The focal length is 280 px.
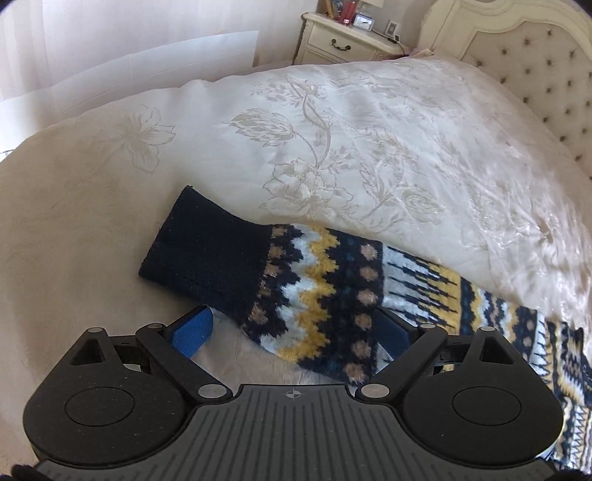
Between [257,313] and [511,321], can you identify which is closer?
[257,313]

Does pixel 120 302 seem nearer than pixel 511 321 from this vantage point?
Yes

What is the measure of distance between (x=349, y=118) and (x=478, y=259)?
218mm

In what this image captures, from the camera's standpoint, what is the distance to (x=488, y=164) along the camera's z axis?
1.351ft

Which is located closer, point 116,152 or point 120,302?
point 120,302

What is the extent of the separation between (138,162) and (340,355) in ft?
0.600

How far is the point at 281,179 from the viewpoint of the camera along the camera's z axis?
0.681 ft

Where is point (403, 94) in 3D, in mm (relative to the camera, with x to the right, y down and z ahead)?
(205, -285, 424)

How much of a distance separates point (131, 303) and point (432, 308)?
19.7cm

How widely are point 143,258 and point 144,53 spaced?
96.6 centimetres

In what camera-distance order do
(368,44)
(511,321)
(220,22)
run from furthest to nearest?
(368,44)
(220,22)
(511,321)

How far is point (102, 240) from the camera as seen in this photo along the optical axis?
0.128 meters

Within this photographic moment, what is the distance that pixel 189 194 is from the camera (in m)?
0.167

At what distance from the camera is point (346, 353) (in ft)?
0.498

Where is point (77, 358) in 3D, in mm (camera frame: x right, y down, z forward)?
(-72, 37, 65)

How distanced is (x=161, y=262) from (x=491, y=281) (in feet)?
1.025

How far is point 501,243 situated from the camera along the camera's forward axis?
11.62 inches

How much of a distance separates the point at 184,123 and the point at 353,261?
6.89 inches

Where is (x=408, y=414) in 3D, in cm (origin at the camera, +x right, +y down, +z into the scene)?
(2.6, 3.8, 5.0)

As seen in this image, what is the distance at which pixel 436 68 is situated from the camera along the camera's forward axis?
67.9 centimetres

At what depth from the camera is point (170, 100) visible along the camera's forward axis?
0.696 ft

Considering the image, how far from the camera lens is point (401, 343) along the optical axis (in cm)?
10.3

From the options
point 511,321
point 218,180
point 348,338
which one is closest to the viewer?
point 348,338
